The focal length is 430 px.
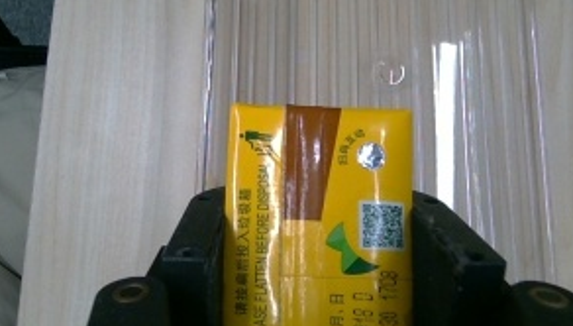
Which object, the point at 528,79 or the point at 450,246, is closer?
the point at 450,246

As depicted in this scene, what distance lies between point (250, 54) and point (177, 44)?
37mm

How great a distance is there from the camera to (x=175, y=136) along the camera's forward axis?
8.17 inches

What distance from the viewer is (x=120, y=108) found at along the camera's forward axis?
209 millimetres

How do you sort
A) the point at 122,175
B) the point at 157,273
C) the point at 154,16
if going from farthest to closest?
1. the point at 154,16
2. the point at 122,175
3. the point at 157,273

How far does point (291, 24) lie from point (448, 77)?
3.34 inches

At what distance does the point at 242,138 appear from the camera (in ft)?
0.254

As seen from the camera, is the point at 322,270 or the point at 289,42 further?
the point at 289,42

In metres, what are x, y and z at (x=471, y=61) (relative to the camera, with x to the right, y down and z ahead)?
(0.095, -0.052, 0.226)

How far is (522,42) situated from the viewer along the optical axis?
229mm

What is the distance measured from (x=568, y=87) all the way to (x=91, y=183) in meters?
0.243

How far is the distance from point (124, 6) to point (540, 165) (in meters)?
0.225

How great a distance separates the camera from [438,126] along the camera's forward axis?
21.7 cm

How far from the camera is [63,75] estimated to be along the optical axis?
0.211 meters

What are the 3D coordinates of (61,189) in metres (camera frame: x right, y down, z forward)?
(-0.107, 0.013, 0.199)

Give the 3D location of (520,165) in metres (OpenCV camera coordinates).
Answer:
(0.115, 0.002, 0.214)

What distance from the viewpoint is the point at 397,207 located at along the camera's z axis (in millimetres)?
76

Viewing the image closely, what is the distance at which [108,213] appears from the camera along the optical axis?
19.7 centimetres

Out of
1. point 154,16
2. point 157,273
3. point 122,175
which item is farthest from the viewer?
point 154,16

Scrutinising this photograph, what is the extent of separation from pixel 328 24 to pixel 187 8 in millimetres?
74

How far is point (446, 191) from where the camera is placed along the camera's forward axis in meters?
0.209

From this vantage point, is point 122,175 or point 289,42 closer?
point 122,175

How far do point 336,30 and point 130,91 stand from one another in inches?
4.31
